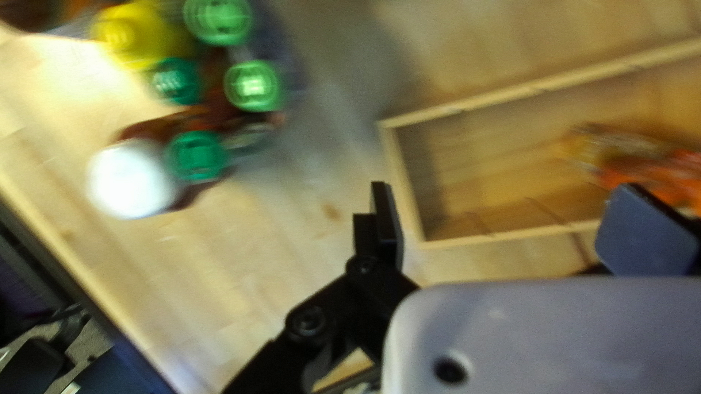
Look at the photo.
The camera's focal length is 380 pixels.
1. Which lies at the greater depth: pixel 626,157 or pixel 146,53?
Pixel 626,157
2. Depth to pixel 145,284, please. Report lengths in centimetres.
44.8 centimeters
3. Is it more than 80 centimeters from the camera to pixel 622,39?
No
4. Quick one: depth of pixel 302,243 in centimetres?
42.8 centimeters
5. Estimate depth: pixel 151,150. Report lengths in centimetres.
25.9 centimeters
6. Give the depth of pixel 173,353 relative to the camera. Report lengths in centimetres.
47.7 centimeters
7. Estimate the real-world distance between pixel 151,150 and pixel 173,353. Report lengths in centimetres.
32.7 centimeters
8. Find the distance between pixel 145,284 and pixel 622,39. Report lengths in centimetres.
55.8 centimeters
